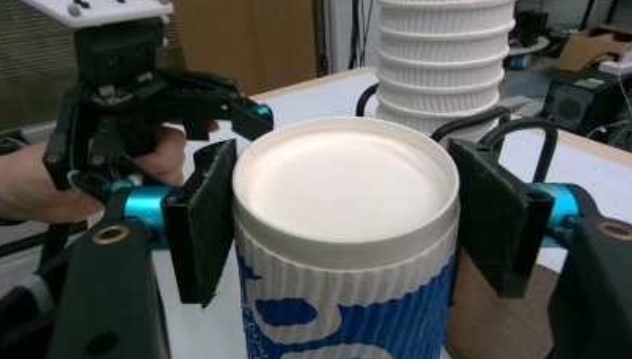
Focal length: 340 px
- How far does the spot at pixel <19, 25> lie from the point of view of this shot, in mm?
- 1903 millimetres
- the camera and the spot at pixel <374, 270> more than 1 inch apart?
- yes
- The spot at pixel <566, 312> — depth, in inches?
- 2.8 inches
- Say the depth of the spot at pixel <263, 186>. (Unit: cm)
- 9.1 centimetres
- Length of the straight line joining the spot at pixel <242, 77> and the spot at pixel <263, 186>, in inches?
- 77.0 inches
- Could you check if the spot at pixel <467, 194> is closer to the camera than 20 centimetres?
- yes
